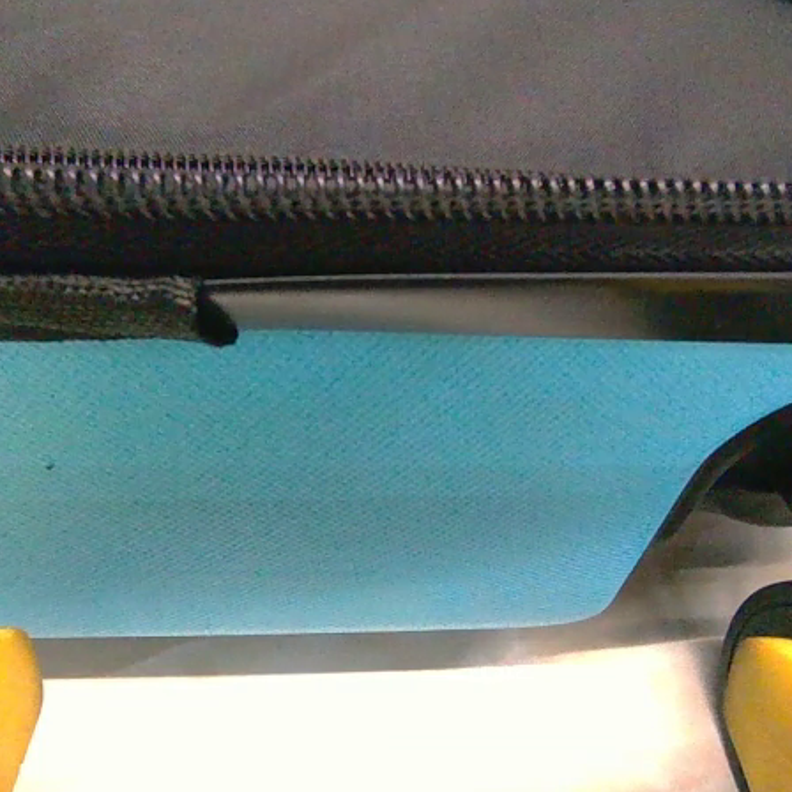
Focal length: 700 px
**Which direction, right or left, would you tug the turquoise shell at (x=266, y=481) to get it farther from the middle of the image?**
left

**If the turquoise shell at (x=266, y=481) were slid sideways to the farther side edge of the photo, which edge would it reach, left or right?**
right

